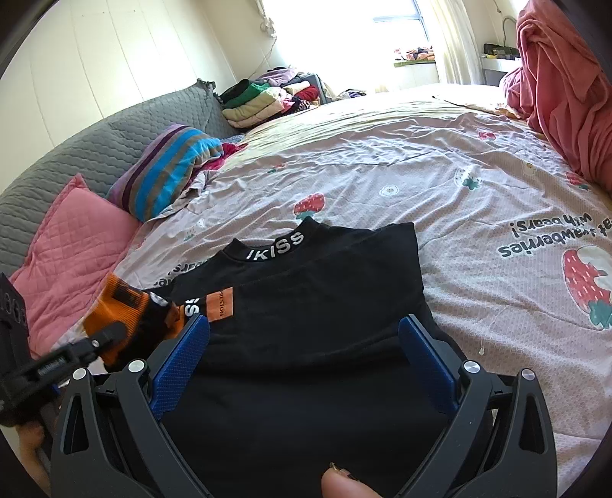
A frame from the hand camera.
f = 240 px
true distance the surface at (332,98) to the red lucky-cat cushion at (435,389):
no red lucky-cat cushion in this image
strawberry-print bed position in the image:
(440,160)
